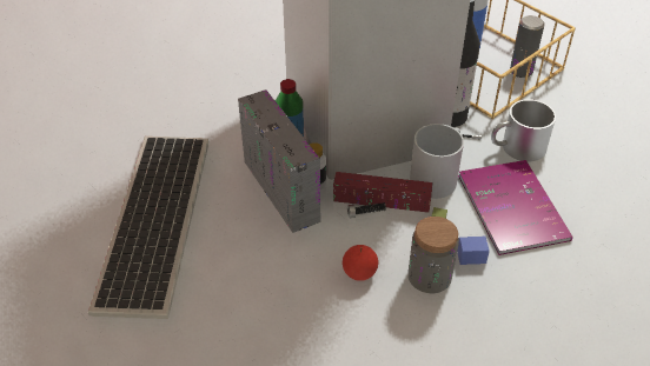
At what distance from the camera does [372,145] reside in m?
1.458

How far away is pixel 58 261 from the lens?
4.404ft

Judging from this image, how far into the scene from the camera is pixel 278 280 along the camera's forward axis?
1.311m

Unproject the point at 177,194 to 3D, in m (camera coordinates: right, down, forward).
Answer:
(-0.275, 0.022, 1.434)

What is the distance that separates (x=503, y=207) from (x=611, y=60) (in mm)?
586

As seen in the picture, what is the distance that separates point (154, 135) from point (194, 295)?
1.397 ft

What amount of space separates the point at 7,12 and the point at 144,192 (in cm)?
76.7

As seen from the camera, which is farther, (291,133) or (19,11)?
(19,11)

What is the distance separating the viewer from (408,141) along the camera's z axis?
1.483 meters

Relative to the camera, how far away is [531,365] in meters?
1.190

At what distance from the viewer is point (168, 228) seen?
1.373 m

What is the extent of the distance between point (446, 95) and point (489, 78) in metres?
0.326

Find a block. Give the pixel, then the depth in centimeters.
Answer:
(472,250), 131.1 centimeters

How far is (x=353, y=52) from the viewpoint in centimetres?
129.0

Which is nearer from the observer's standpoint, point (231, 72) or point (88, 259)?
point (88, 259)

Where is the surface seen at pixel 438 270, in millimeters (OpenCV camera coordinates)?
(186, 142, 1239)

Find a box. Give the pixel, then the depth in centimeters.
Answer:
(280, 160), 130.1 centimeters

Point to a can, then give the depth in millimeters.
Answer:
(526, 44), 1650 millimeters

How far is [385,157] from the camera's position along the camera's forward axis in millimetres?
1492

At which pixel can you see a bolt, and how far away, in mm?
(365, 208), 1407 mm
